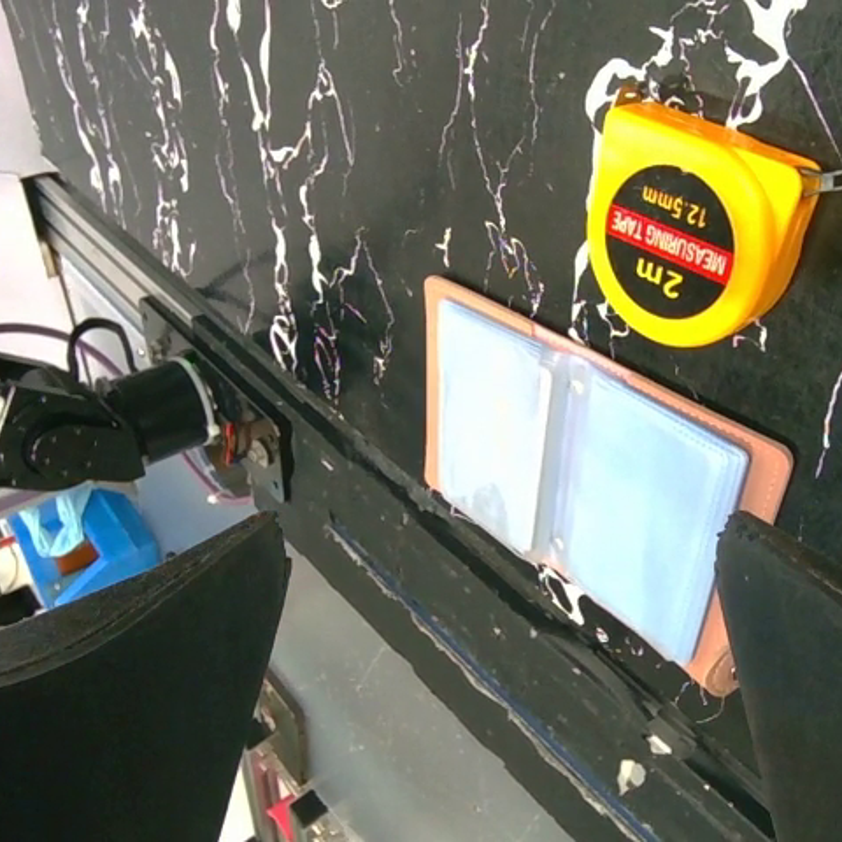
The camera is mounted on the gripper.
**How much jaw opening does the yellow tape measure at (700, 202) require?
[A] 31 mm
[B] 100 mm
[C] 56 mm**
[C] 56 mm

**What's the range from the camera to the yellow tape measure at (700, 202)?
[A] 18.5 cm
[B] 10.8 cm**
[A] 18.5 cm

